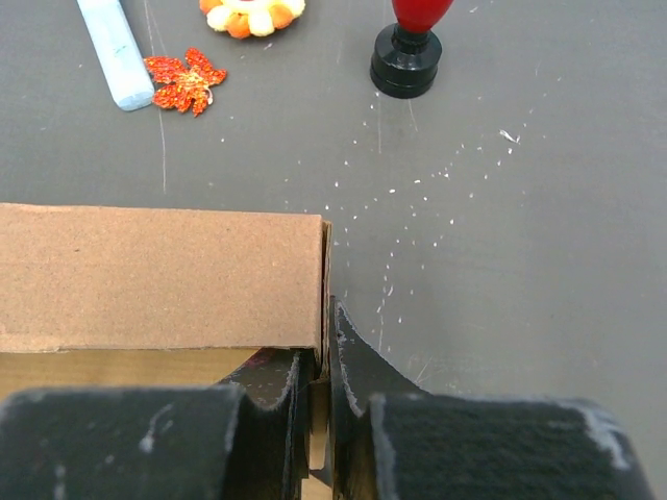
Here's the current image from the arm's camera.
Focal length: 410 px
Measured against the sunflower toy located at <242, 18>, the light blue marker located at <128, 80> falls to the left in the image.
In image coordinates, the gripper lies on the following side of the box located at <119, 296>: right.
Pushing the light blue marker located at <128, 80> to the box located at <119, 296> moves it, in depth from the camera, closer
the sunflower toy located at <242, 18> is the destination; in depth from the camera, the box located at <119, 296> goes farther
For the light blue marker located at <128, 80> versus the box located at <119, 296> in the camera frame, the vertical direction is up.
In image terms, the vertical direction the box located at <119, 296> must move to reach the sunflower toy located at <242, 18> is up.
